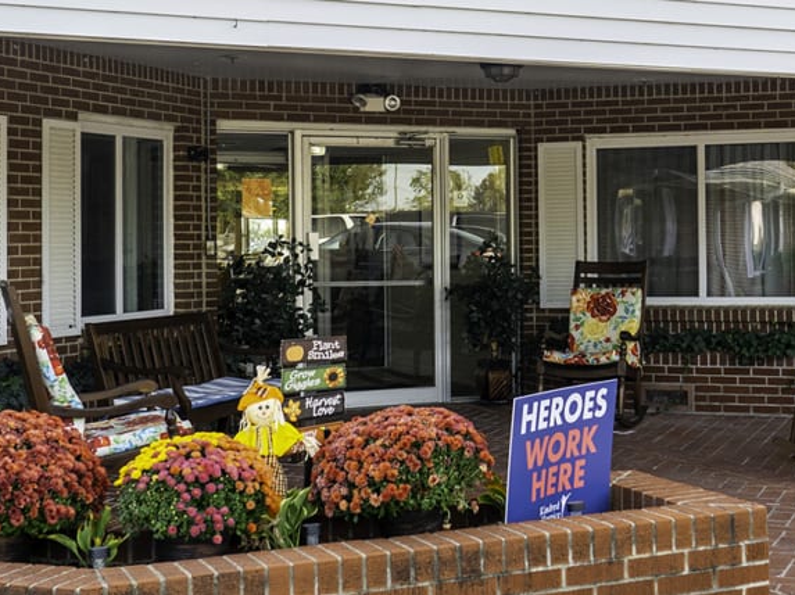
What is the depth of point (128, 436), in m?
6.54
